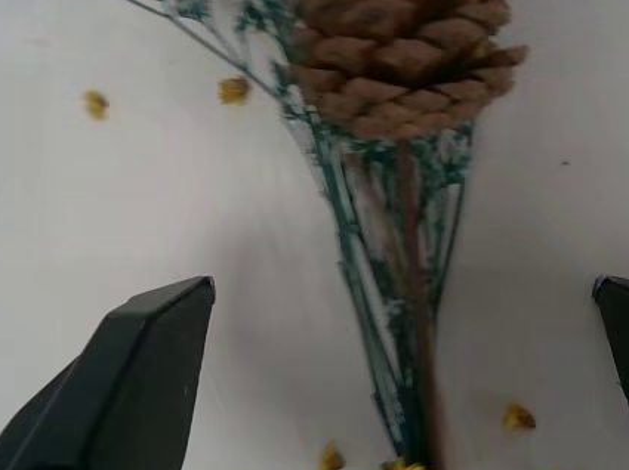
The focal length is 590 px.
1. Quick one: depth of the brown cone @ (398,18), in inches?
about 3.5 in
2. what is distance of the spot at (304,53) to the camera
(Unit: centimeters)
about 9.8 cm
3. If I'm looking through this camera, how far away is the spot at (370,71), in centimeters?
about 9.2 cm
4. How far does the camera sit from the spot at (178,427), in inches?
about 3.4 in
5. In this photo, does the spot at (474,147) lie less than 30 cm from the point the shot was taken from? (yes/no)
yes
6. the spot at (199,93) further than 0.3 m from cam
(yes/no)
no
